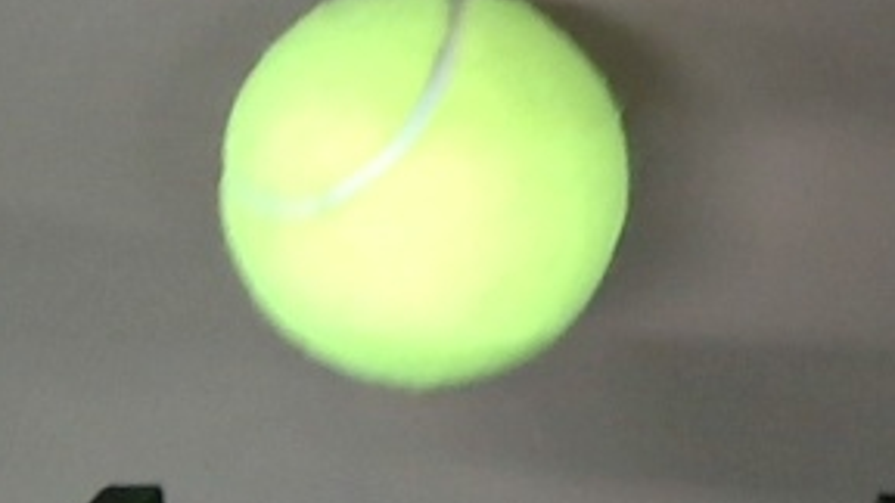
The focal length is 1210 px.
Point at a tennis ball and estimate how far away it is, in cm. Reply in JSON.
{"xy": [427, 163], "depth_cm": 14.9}
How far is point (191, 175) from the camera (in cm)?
21.8
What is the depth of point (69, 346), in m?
0.233
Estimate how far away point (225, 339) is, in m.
0.228
